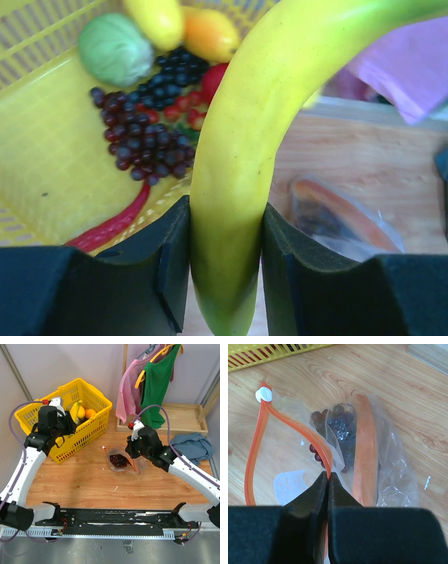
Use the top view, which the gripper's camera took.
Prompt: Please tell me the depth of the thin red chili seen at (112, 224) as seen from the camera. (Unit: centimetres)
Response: 36.6 centimetres

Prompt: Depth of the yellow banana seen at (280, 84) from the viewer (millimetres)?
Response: 102 millimetres

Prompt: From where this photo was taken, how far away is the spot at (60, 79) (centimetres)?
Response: 40.2 centimetres

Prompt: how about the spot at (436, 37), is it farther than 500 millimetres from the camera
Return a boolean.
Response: False

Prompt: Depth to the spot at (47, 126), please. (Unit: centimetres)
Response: 38.9 centimetres

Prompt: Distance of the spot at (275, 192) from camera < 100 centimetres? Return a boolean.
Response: True

